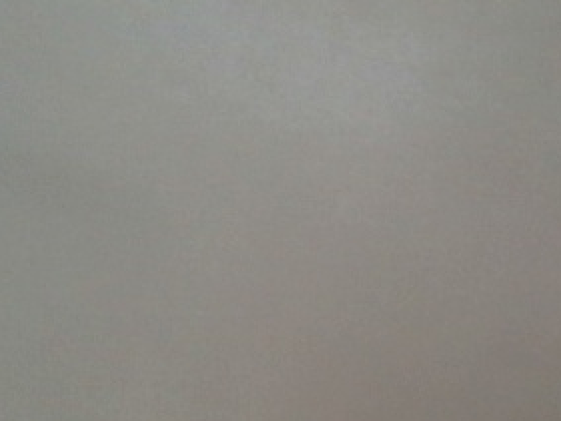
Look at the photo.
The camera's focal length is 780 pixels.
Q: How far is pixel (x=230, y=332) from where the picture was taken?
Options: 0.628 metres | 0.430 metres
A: 0.628 metres
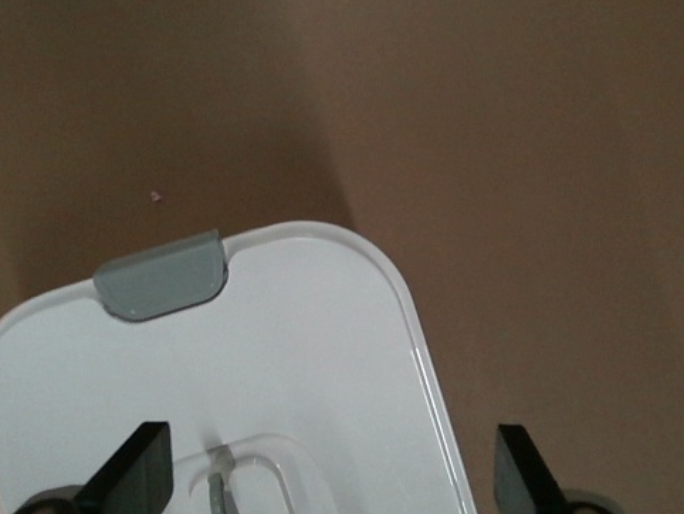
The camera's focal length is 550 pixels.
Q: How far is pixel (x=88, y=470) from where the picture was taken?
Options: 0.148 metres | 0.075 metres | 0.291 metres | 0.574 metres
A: 0.291 metres
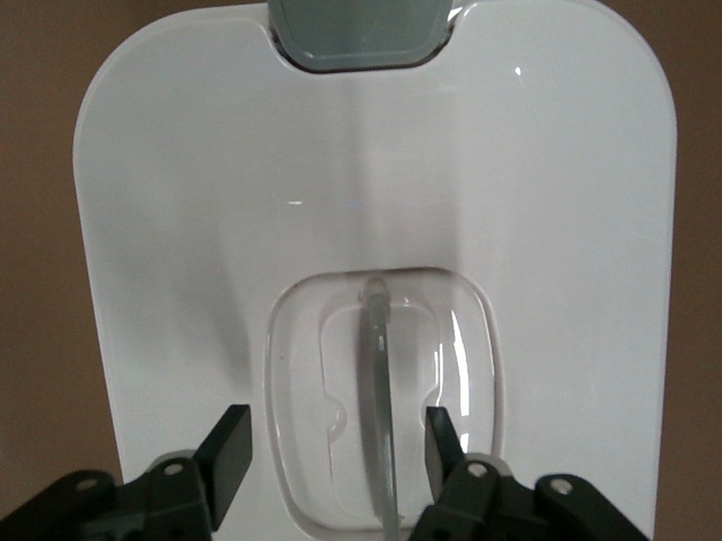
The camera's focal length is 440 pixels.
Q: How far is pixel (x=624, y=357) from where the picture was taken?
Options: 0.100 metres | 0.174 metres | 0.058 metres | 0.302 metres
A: 0.174 metres
